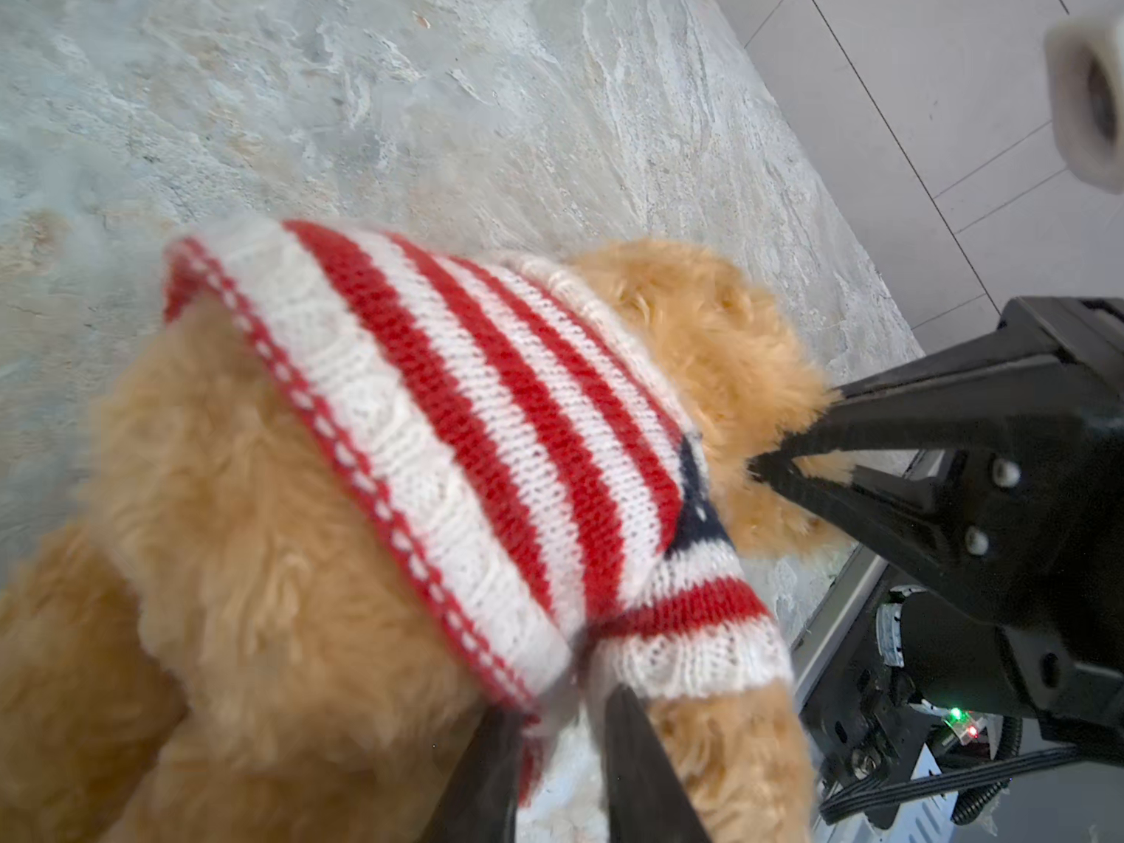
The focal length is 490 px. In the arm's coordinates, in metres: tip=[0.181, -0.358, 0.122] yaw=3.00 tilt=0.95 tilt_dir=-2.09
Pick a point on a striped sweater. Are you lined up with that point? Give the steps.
Striped sweater: pixel (490, 432)
Going straight down, the gripper lands at: (556, 715)
Gap right in the picture ≈ -0.021 m
Gap up in the picture ≈ 0.046 m
Picture right, in the arm's axes = (cos(yaw), sin(yaw)) = (cos(3.00), sin(3.00)) = (-0.990, 0.141)
Picture up, in the arm's axes = (-sin(yaw), cos(yaw)) = (-0.141, -0.990)
Move = gap right · picture right + gap up · picture up = -0.021 · (-0.990, 0.141) + 0.046 · (-0.141, -0.990) = (0.014, -0.049) m
Target = tip + move = (0.181, -0.358) + (0.014, -0.049) = (0.195, -0.407) m
Length of the move = √(0.014² + (-0.049)²) = 0.051 m
Lined up (within 0.02 m)? 0.051 ≥ 0.02, so no
